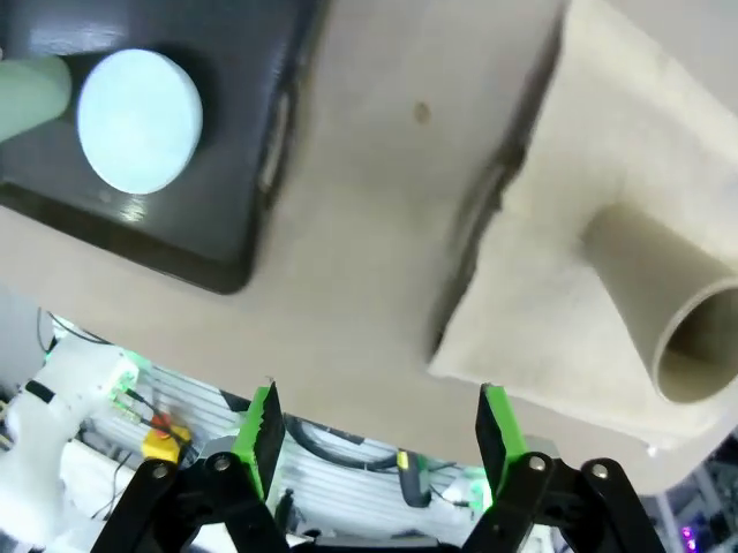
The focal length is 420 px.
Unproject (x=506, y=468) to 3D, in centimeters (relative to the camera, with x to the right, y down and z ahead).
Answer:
(3.6, 4.8, 10.0)

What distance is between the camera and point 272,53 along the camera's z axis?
28.2 cm

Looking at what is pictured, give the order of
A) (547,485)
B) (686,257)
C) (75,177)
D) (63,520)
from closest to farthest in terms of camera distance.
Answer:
(547,485)
(686,257)
(75,177)
(63,520)

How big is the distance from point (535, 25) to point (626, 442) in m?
0.493

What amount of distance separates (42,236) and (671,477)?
3.094ft

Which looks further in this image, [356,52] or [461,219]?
[461,219]

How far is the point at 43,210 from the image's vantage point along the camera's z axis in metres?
0.355

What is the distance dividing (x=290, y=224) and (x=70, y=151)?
9.88 inches

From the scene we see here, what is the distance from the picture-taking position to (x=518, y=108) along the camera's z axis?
28.7 centimetres

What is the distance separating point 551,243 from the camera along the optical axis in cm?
32.5

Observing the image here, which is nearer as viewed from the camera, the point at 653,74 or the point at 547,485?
the point at 547,485

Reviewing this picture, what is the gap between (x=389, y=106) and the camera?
0.979 ft

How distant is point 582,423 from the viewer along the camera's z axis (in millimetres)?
438

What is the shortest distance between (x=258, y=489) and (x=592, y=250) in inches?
12.22

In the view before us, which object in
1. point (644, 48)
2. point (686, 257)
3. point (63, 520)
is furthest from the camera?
point (63, 520)

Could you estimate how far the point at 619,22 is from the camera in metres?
0.236

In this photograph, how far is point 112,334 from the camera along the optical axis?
45.2cm

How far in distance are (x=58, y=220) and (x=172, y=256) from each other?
0.489 feet

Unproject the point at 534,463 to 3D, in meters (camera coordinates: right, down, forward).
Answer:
(0.042, 0.046, 0.097)

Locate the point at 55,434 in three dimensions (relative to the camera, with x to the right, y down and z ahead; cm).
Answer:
(-47.1, 22.3, 47.2)

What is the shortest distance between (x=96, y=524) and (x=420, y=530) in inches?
30.32

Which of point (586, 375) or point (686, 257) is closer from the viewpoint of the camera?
point (686, 257)

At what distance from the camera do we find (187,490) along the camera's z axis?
9.0 cm
